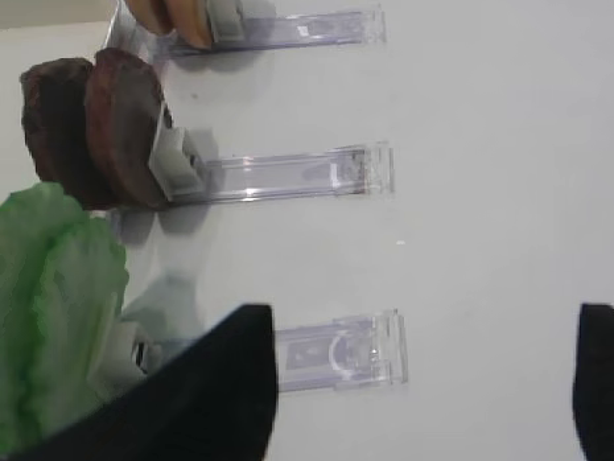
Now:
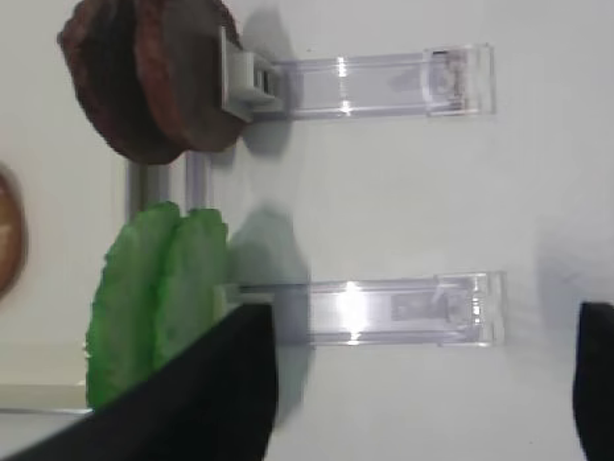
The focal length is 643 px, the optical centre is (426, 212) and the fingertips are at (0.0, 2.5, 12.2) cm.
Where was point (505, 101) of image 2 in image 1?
[402, 182]
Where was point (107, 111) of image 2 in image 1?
[46, 132]
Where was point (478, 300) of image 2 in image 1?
[377, 339]
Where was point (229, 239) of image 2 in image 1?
[126, 302]
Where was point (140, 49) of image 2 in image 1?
[92, 82]
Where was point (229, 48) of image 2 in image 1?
[164, 125]
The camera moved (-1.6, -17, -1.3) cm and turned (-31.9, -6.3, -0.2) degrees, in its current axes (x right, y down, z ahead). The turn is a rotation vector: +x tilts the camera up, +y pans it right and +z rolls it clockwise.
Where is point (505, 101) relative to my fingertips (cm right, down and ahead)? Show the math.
Same point in image 1: (402, 182)
Lens distortion: small
Without the rotation = (402, 182) rotated by (31.9, 6.3, 0.2) degrees = (478, -232)
Parallax in y = -232 − 101 = -333 px
Pixels from centre = -232 − 212 = -444 px
Depth = (focal length × move down − pixels from centre × move ahead) ÷ parallax = (643 × (-17) − (-444) × (-1.3)) ÷ (-333) = (-10931 − 577.2) ÷ (-333) = -11508.2 ÷ (-333) = 34.6 cm
Right of the camera = (x − centre x) × depth ÷ focal length = (505 − 426) × 34.6 ÷ 643 = 4.3 cm
Down from the camera = (y − centre y) × depth ÷ focal length = (101 − 212) × 34.6 ÷ 643 = -6.0 cm
From the fingertips = (right, down, depth) − fingertips = (4.3, -6.0, 34.6) − (0.0, 2.5, 12.2) = (4.3, -8.5, 22.4) cm
Between the fingers? no
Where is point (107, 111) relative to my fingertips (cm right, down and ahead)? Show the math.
Same point in image 1: (46, 132)
Lens distortion: small
Without the rotation = (46, 132) rotated by (31.9, 6.3, 0.2) degrees = (54, -288)
Parallax in y = -288 − 111 = -399 px
Pixels from centre = -288 − 212 = -500 px
Depth = (focal length × move down − pixels from centre × move ahead) ÷ parallax = (643 × (-17) − (-500) × (-1.3)) ÷ (-399) = (-10931 − 650) ÷ (-399) = -11581 ÷ (-399) = 29.0 cm
Right of the camera ≈ -14.3 cm
Down from the camera ≈ -4.5 cm
From the fingertips = (right, down, depth) − fingertips = (-14.3, -4.5, 29.0) − (0.0, 2.5, 12.2) = (-14.3, -7.0, 16.8) cm
Between the fingers? no
